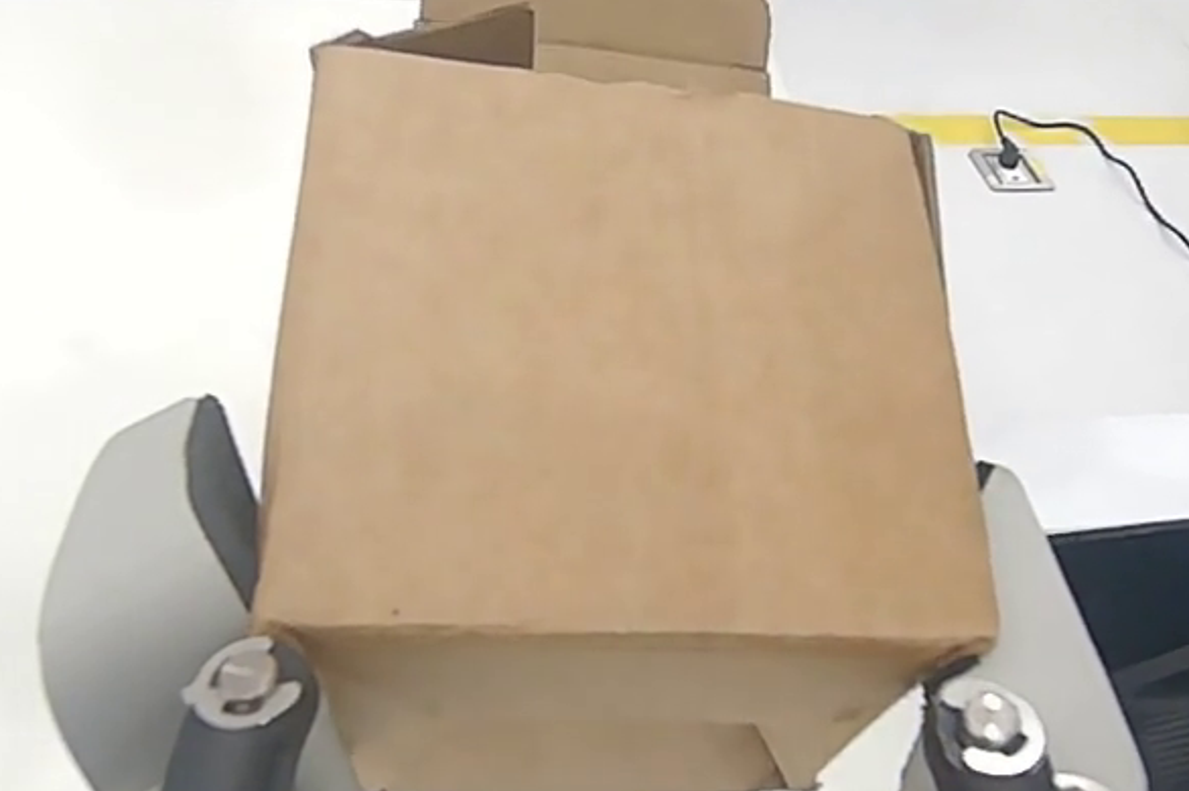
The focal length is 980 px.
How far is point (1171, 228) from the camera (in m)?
1.629
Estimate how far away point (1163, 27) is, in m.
2.144
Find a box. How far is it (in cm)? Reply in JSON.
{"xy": [615, 501], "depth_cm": 9.4}
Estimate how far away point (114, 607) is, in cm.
8.9
